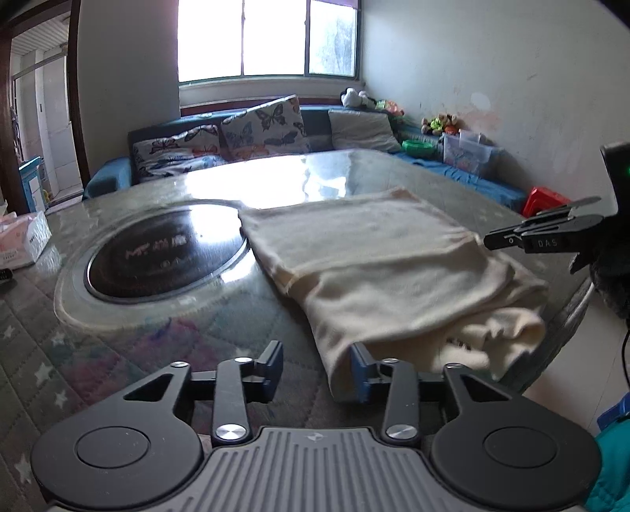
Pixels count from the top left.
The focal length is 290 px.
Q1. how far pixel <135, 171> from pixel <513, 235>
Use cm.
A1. 189.1 centimeters

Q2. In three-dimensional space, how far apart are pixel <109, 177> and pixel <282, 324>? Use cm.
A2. 136.8 centimeters

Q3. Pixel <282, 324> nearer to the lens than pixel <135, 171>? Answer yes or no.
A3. yes

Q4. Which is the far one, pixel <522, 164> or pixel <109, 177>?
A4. pixel <522, 164>

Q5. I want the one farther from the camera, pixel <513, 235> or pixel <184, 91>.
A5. pixel <184, 91>

